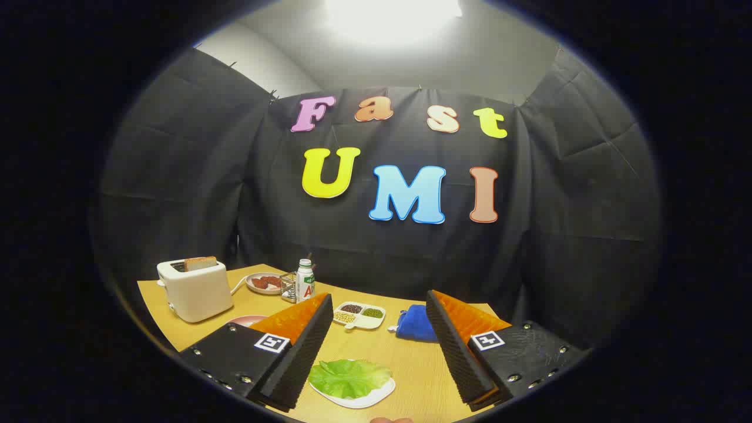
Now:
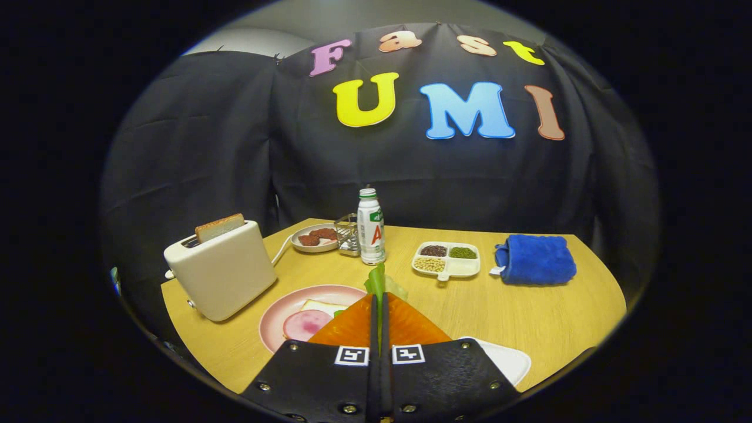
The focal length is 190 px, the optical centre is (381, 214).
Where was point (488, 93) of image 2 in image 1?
[431, 178]
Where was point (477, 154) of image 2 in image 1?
[408, 236]
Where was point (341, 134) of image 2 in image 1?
[301, 198]
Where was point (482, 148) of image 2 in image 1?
[413, 231]
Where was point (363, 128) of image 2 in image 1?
[320, 199]
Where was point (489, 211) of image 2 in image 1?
[410, 281]
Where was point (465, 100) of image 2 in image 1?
[409, 185]
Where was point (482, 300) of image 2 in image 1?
[374, 345]
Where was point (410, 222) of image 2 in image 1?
[343, 283]
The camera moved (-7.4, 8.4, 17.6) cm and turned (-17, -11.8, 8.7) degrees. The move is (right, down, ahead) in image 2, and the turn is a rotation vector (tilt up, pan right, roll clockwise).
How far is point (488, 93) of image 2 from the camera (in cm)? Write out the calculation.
Same point in image 1: (431, 178)
Lens distortion: too large to triangulate
Estimated depth ≈ 47.2 cm
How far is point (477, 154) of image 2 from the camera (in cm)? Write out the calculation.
Same point in image 1: (408, 236)
Lens distortion: too large to triangulate
Estimated depth ≈ 58.2 cm
